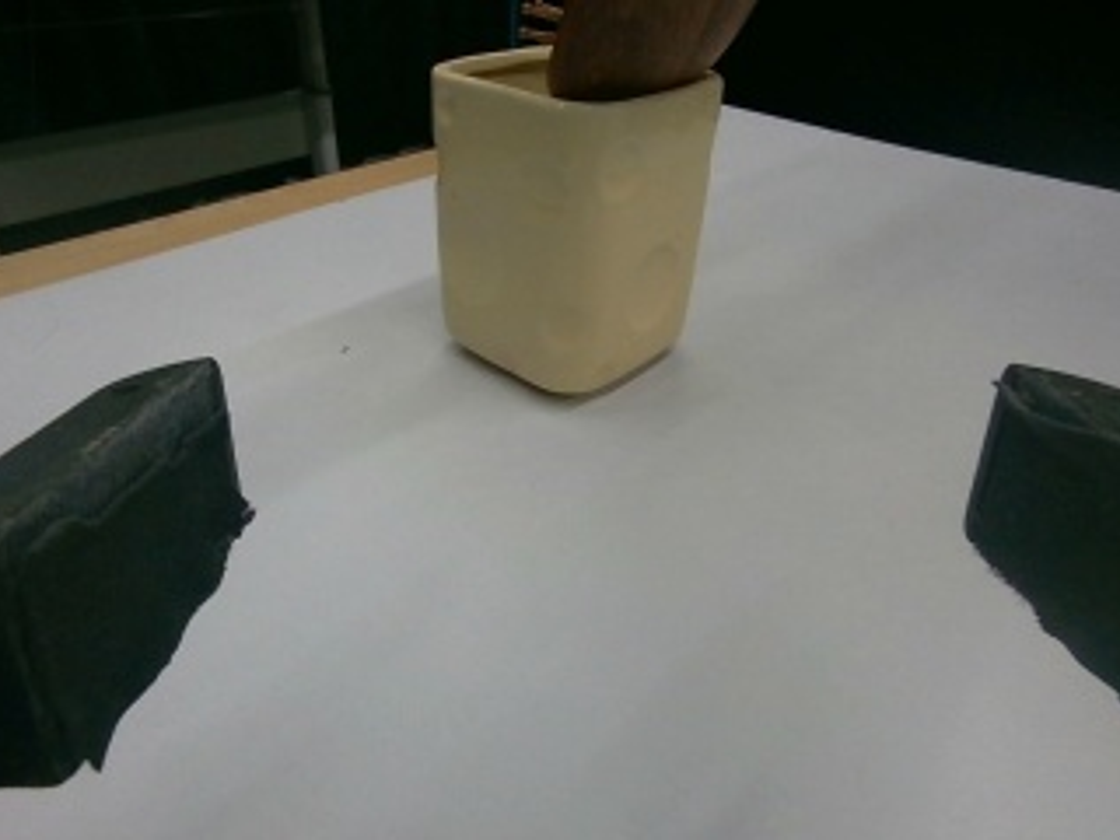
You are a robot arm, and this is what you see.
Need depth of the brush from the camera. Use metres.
0.234 meters
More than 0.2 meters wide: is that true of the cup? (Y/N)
N
